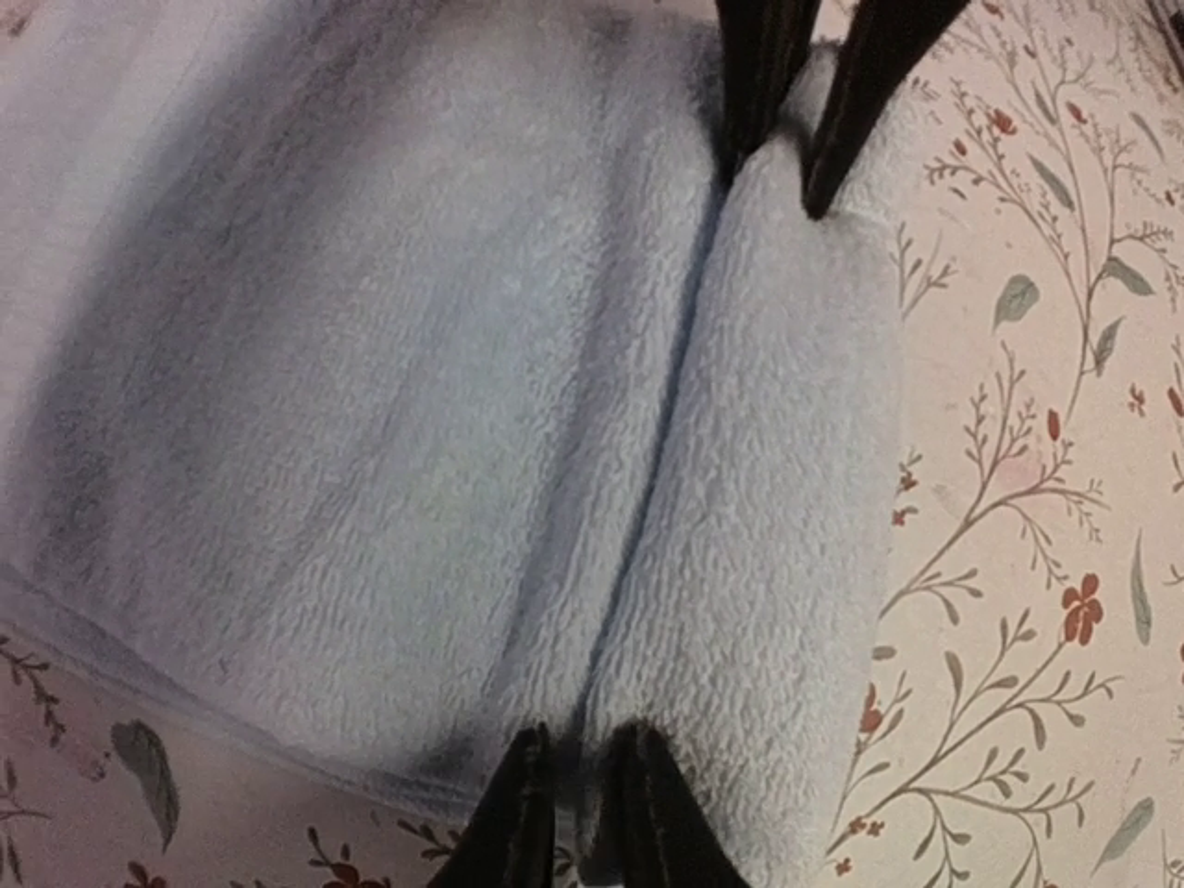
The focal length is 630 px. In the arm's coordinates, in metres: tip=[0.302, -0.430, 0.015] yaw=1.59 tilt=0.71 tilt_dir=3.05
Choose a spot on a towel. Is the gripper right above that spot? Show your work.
Towel: pixel (433, 426)
Spot straight below the gripper: (582, 737)
Offset right in the image ~ -0.026 m
Offset up in the image ~ 0.054 m
Image right, in the arm's axes = (cos(yaw), sin(yaw)) = (cos(1.59), sin(1.59)) = (-0.019, 1.000)
Image up, in the arm's axes = (-sin(yaw), cos(yaw)) = (-1.000, -0.019)
Move = offset right * image right + offset up * image up = -0.026 * (-0.019, 1.000) + 0.054 * (-1.000, -0.019) = (-0.054, -0.027) m
Goal = tip + move = (0.302, -0.430) + (-0.054, -0.027) = (0.248, -0.457) m
Length of the move = sqrt((-0.054)**2 + (-0.027)**2) = 0.060 m
Lined up (within 0.02 m)? 0.060 >= 0.02, so no
